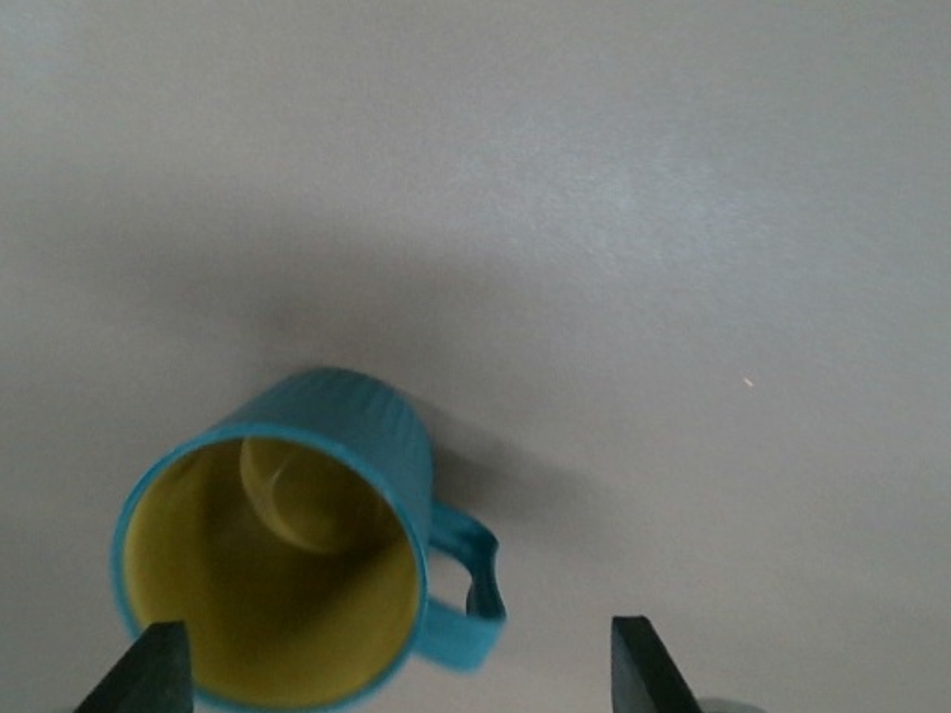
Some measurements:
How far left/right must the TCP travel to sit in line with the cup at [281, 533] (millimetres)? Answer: 53 millimetres to the left
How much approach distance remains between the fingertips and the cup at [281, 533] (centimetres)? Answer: roughly 11.5 centimetres
